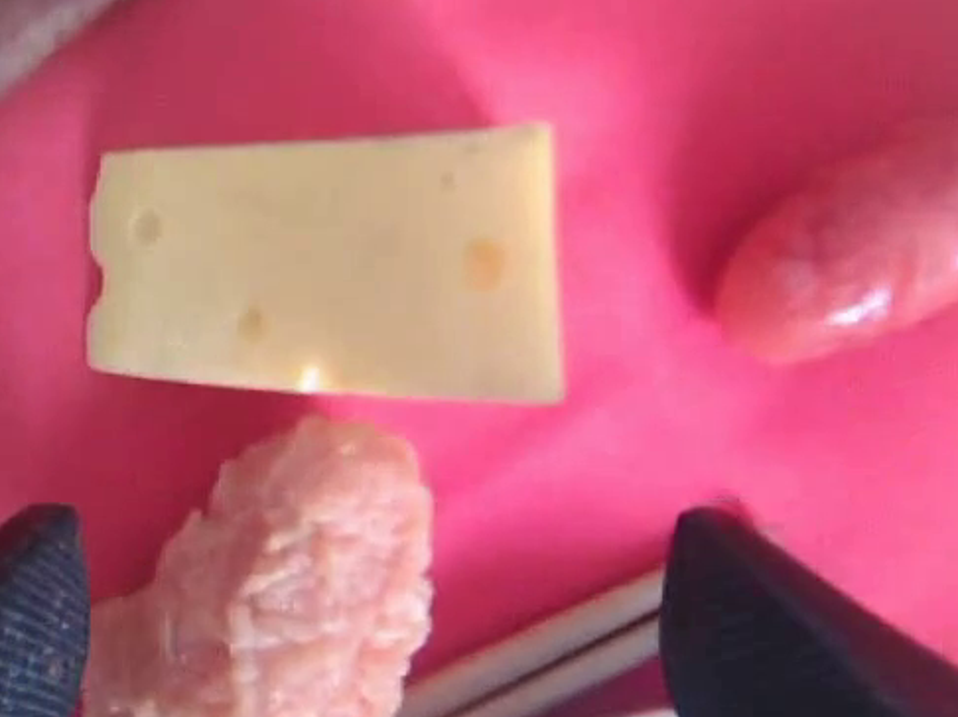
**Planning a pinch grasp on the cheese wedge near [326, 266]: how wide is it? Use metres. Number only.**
0.031

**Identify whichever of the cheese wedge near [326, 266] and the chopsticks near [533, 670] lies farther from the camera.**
chopsticks

